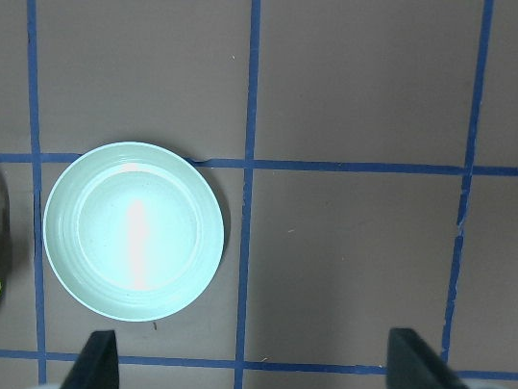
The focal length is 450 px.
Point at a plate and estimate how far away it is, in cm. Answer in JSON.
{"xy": [133, 230], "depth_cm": 51.0}
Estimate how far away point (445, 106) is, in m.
0.483
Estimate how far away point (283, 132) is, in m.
0.492
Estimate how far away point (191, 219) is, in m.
0.503
